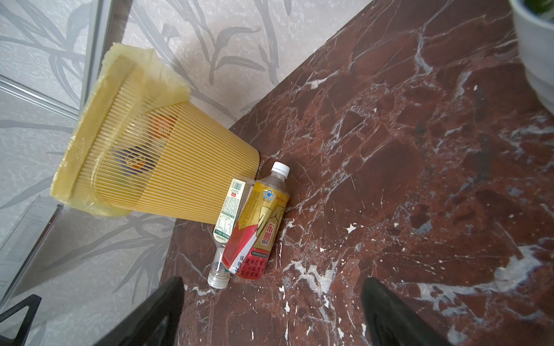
Q1. How far does point (x=325, y=218) lie from the point of view of this shot? No need to be exact. Reply in plain English.
A1. Estimated at 286 mm.

Q2. Distance of point (x=285, y=326) from camera < 100 mm?
A2. No

Q3. Can you tell how far point (x=282, y=284) is from the camera? No need to be exact. Reply in plain English.
A3. About 301 mm from the camera.

Q4. Is point (x=68, y=179) nearer than 400 mm to the camera or not?
A4. Yes

